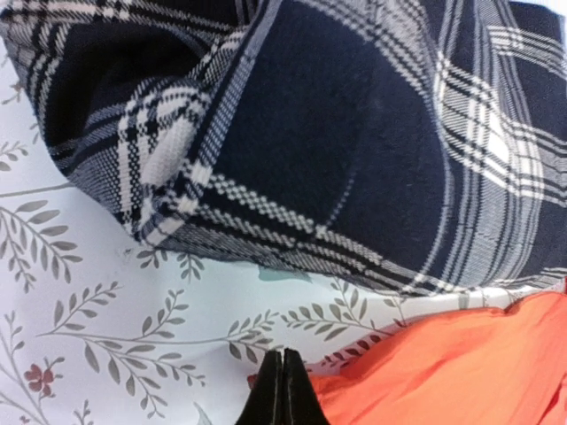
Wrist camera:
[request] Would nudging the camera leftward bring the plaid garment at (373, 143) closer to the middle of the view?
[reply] no
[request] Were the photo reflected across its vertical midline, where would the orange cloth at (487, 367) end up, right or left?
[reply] left
